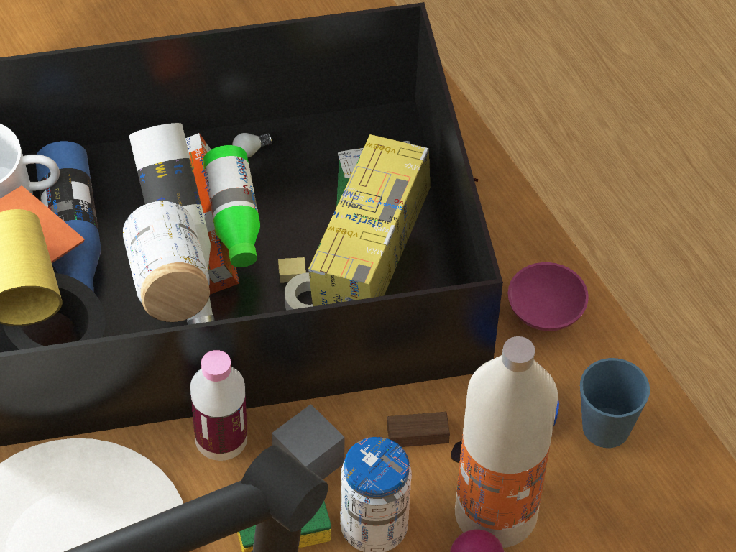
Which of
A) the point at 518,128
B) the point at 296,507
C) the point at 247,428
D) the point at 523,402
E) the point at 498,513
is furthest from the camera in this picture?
the point at 518,128

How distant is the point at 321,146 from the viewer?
254.3 cm

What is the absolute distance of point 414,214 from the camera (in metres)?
2.397

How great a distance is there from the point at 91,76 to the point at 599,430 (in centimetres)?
70.5

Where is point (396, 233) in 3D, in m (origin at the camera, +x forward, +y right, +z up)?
(2.337, 0.031, 0.046)

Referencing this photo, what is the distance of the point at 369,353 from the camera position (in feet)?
7.511

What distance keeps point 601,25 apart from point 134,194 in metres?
1.344

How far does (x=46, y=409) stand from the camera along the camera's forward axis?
2257 millimetres

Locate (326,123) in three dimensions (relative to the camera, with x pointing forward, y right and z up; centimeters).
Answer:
(256.3, -5.0, 18.3)

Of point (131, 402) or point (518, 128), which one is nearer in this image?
point (131, 402)

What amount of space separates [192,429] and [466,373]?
30.8 centimetres

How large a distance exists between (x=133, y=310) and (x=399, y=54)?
0.438m

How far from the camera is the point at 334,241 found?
91.03 inches

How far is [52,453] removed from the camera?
227.1 cm

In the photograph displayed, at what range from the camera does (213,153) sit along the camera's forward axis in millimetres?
2411

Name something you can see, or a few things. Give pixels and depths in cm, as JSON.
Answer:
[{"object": "block", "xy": [312, 441], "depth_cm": 224.6}, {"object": "jar", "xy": [375, 494], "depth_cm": 213.2}]

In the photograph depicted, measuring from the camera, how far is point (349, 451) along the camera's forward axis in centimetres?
215.4

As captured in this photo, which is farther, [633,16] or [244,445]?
[633,16]
